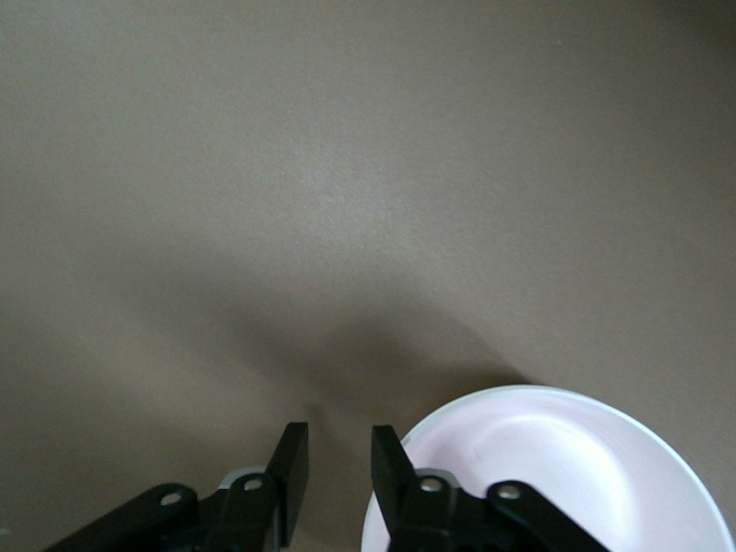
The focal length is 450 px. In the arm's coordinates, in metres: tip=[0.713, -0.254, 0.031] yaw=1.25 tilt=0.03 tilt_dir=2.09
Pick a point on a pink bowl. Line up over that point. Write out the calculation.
Pink bowl: pixel (565, 483)
Spot straight below the gripper: (347, 413)
Offset right in the image ≈ 0.093 m
Offset up in the image ≈ -0.029 m
Image right, in the arm's axes = (cos(yaw), sin(yaw)) = (cos(1.25), sin(1.25)) = (0.315, 0.949)
Image up, in the arm's axes = (-sin(yaw), cos(yaw)) = (-0.949, 0.315)
Move = offset right × image right + offset up × image up = 0.093 × (0.315, 0.949) + (-0.029) × (-0.949, 0.315) = (0.057, 0.079) m
Target = tip + move = (0.713, -0.254) + (0.057, 0.079) = (0.770, -0.175) m
Distance to move = √(0.057² + 0.079²) = 0.097 m
Lined up already (within 0.02 m)? 0.097 ≥ 0.02, so no
